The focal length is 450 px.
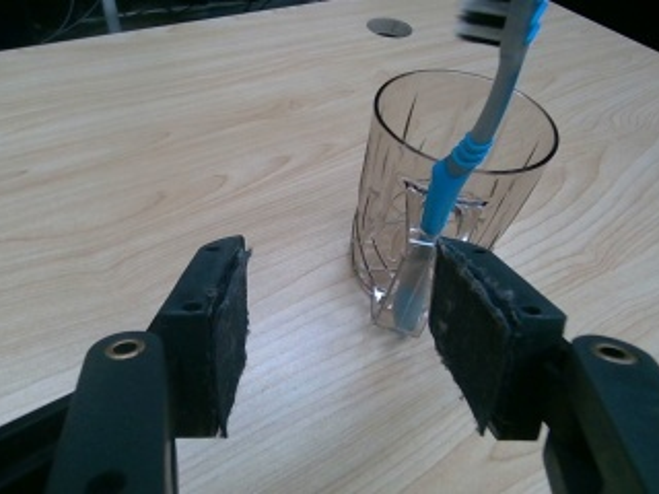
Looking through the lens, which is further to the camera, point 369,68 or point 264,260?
point 369,68

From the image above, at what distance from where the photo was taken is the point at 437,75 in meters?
0.219

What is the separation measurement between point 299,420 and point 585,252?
212 mm

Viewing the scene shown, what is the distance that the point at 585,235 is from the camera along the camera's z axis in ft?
0.995

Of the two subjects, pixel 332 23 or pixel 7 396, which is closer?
pixel 7 396

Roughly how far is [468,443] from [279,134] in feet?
0.791

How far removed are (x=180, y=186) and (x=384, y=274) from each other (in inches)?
5.95

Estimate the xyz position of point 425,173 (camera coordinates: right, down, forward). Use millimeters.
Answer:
(36, -28, 175)

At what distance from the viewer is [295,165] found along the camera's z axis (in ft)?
1.038

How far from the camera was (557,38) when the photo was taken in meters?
0.515

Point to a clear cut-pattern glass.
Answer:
(386,219)

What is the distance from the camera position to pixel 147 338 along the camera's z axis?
6.7cm

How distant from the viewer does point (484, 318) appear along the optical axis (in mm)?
81

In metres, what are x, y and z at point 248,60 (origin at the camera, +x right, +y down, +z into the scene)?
(-0.075, -0.171, 0.406)

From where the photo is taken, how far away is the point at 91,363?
0.061 meters

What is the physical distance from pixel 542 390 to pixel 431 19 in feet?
1.723

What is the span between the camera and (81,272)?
0.235m

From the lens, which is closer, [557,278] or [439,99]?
[439,99]
